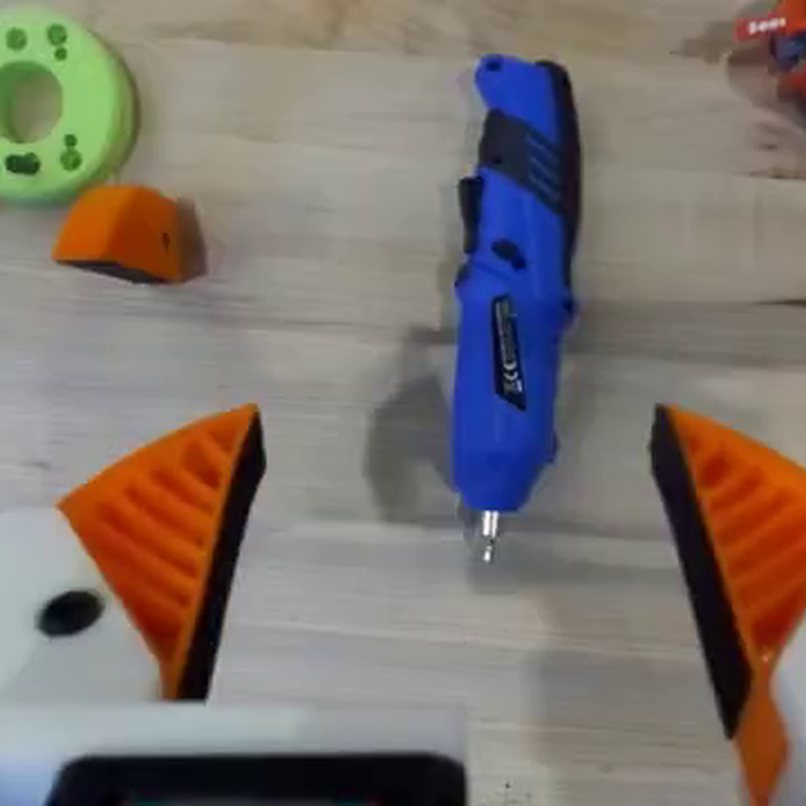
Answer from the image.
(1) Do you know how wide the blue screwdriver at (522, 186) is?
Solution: About 5.3 centimeters
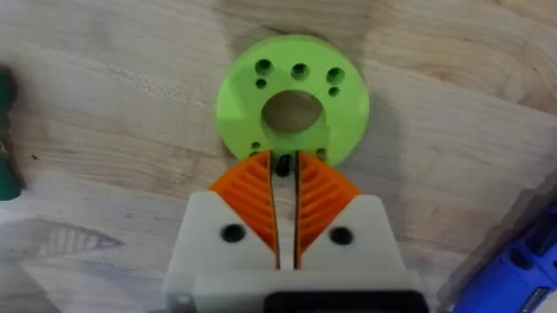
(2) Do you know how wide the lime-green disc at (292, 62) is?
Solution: About 8.4 centimeters
